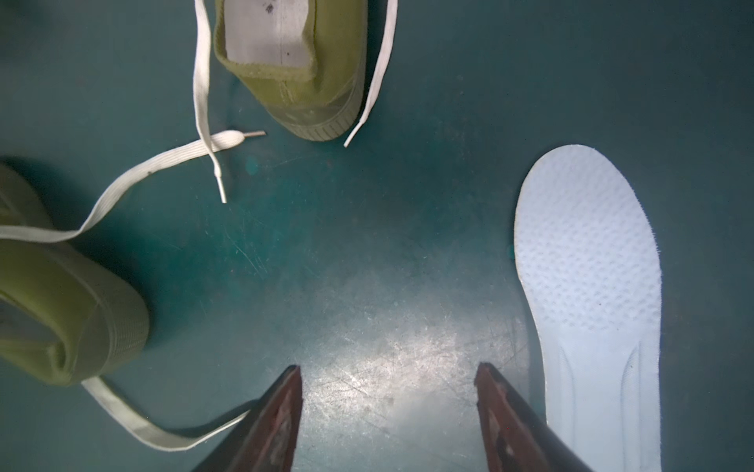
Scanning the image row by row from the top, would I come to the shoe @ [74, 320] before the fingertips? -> Yes.
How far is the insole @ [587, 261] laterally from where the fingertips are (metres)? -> right: 0.14
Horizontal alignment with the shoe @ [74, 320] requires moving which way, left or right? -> left
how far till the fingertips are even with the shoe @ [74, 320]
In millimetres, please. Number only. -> 73
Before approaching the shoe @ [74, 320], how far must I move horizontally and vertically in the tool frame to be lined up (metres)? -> left: 0.21 / down: 0.04
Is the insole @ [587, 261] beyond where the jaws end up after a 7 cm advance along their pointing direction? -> Yes.
